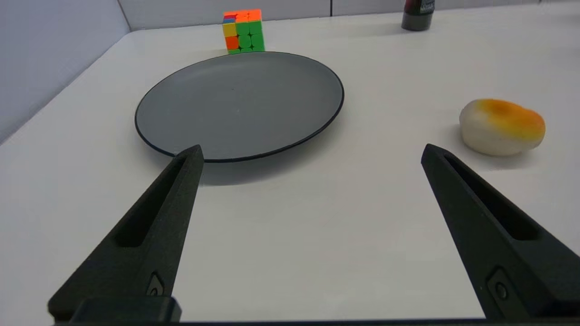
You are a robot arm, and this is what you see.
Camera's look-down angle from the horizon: 42°
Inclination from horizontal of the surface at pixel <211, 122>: 2°
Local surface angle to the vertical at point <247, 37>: 1°
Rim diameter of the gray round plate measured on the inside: 20.7 centimetres
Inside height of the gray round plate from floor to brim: 1.6 centimetres
